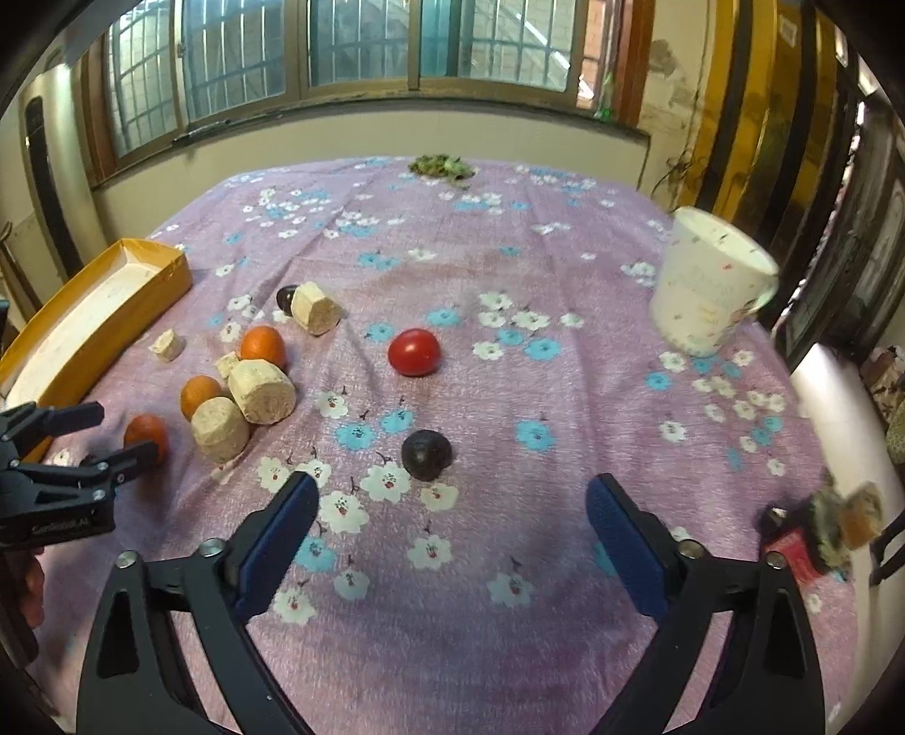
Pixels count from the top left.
Question: If this photo were printed across a two-page spread, which page would the white printed mug be on, left or right? Format: JSON
Answer: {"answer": "right"}

Question: If you widened the canvas to add room next to the white printed mug on the side away from the small dark red fruit located at <413, 353>, which edge would you extend, right or left? Format: JSON
Answer: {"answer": "right"}

